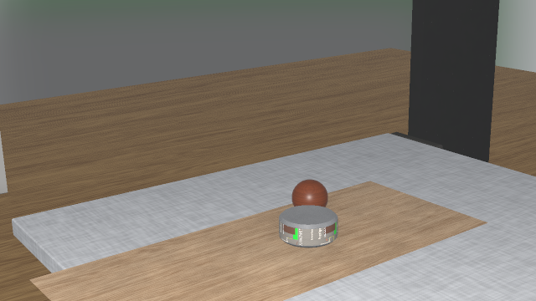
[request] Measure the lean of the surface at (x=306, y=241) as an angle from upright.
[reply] roughly 0 deg
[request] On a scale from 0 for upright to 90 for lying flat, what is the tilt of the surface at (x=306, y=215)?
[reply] roughly 90 deg
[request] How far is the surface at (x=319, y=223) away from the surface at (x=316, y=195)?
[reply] roughly 10cm
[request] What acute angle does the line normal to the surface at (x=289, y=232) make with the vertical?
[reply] roughly 90 deg
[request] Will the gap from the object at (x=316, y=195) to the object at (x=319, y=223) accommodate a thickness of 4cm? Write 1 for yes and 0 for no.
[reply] 0
